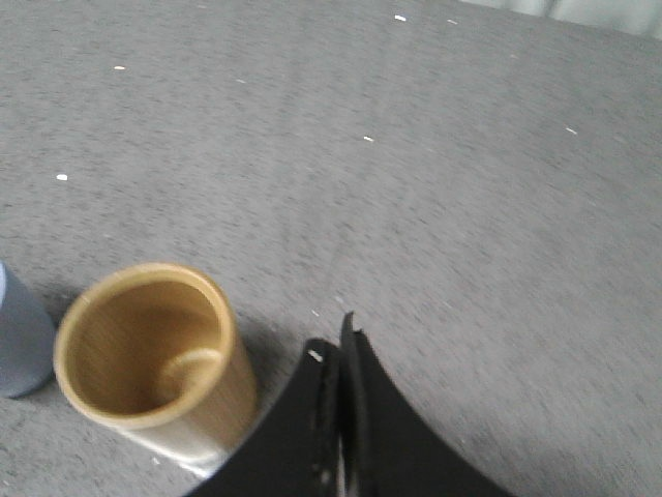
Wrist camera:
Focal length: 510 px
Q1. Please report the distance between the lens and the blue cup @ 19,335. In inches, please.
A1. The blue cup @ 19,335 sits about 12.2in away.

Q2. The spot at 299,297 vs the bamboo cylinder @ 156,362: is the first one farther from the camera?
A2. Yes

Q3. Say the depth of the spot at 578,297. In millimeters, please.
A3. Its depth is about 400mm.

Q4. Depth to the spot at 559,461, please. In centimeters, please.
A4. 33.8cm.

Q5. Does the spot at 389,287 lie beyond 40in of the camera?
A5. No

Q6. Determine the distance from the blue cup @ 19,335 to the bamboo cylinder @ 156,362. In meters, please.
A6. Approximately 0.081m.

